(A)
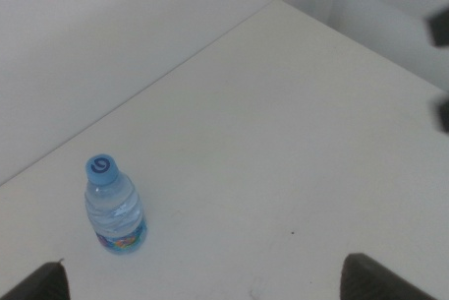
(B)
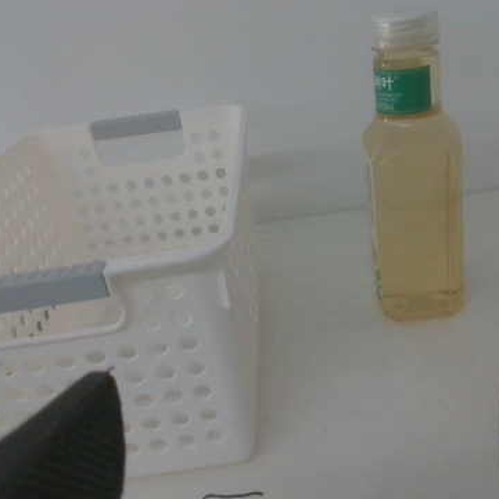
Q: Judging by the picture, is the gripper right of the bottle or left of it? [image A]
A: right
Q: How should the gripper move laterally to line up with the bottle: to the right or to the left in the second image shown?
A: right
